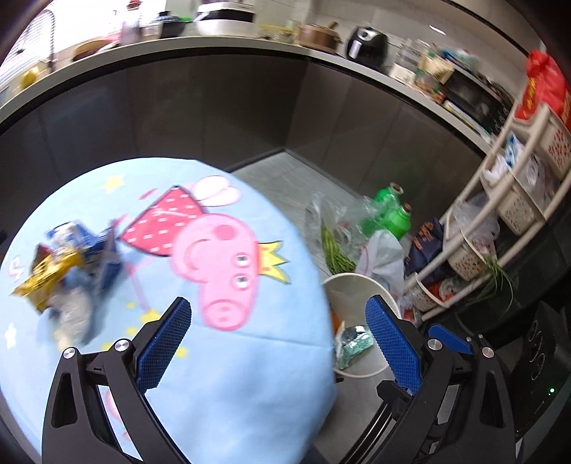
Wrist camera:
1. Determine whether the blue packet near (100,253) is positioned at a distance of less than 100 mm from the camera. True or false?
False.
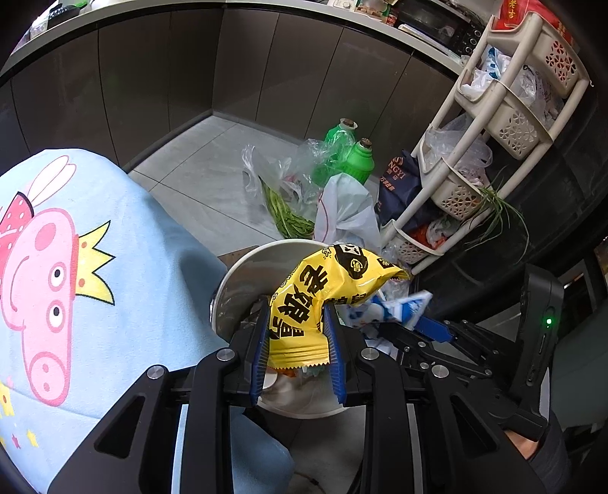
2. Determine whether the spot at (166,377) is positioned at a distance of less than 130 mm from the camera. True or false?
True.
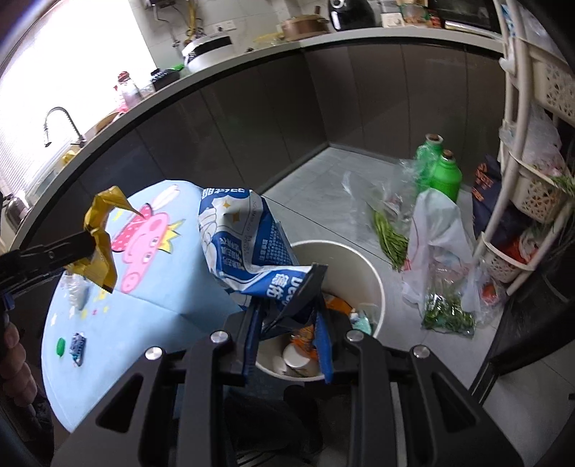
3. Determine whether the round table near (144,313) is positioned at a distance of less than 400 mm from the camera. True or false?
True.
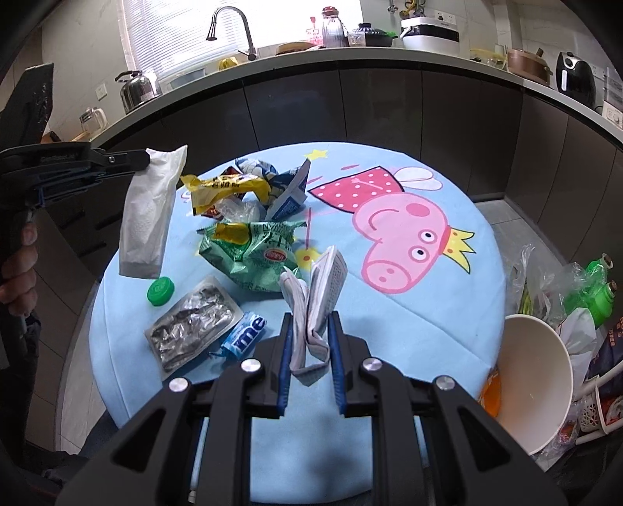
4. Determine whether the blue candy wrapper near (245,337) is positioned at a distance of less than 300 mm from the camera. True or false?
True.
